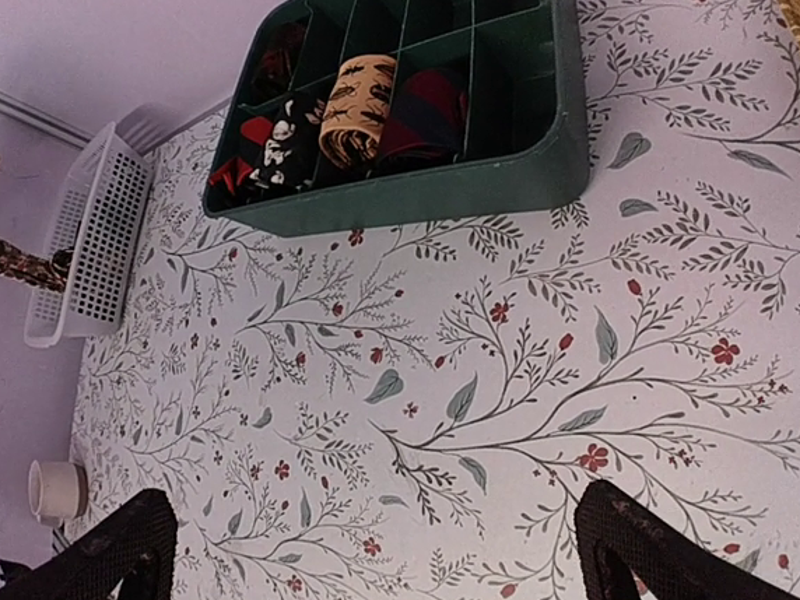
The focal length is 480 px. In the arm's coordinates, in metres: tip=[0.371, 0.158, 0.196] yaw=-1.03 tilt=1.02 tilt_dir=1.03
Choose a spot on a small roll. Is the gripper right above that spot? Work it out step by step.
Small roll: pixel (357, 112)
Spot straight below the gripper: (584, 468)
Error right in the picture ≈ -0.084 m
Error up in the picture ≈ 0.224 m
Picture right, in the arm's axes = (cos(yaw), sin(yaw)) = (cos(-1.03), sin(-1.03)) = (0.515, -0.857)
Picture up, in the arm's axes = (-sin(yaw), cos(yaw)) = (0.857, 0.515)
Move = error right × picture right + error up × picture up = -0.084 × (0.515, -0.857) + 0.224 × (0.857, 0.515) = (0.149, 0.187) m
Goal = tip + move = (0.371, 0.158) + (0.149, 0.187) = (0.520, 0.345) m
Length of the move = √(0.149² + 0.187²) = 0.239 m
Lined up (within 0.02 m)? 0.239 ≥ 0.02, so no
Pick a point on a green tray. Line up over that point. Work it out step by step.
Green tray: pixel (484, 7)
Spot straight below the gripper: (584, 468)
Error right in the picture ≈ 0.011 m (measured parallel to the ground, though from here the point appears left of the landing spot)
Error up in the picture ≈ 0.293 m
Picture right, in the arm's axes = (cos(yaw), sin(yaw)) = (cos(-1.03), sin(-1.03)) = (0.515, -0.857)
Picture up, in the arm's axes = (-sin(yaw), cos(yaw)) = (0.857, 0.515)
Move = error right × picture right + error up × picture up = 0.011 × (0.515, -0.857) + 0.293 × (0.857, 0.515) = (0.257, 0.141) m
Goal = tip + move = (0.371, 0.158) + (0.257, 0.141) = (0.628, 0.299) m
Length of the move = √(0.257² + 0.141²) = 0.293 m
Lined up already (within 0.02 m)? 0.293 ≥ 0.02, so no
